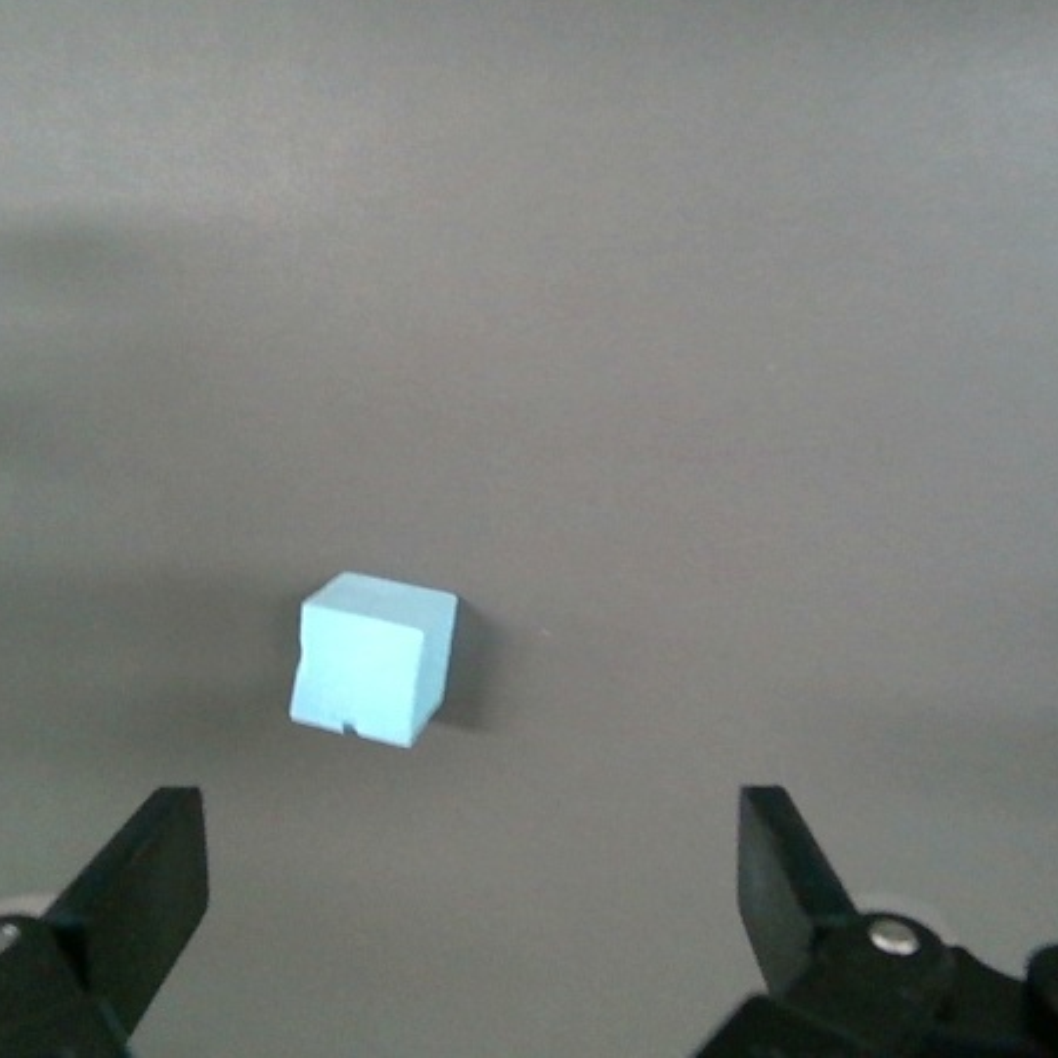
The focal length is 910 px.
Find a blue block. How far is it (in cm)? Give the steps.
Position in the image: (375, 635)
Edge pixels: (356, 733), (386, 581)
Size in pixels = √((386 − 356)² + (733 − 581)²) = 155 px
Actual size ≈ 7.8 cm
Distance = focal length × actual size / size in pixels = 910 × 7.8 / 155 = 45.8 cm
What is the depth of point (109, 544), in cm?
49.8
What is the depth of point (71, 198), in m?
0.467
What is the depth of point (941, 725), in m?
0.450
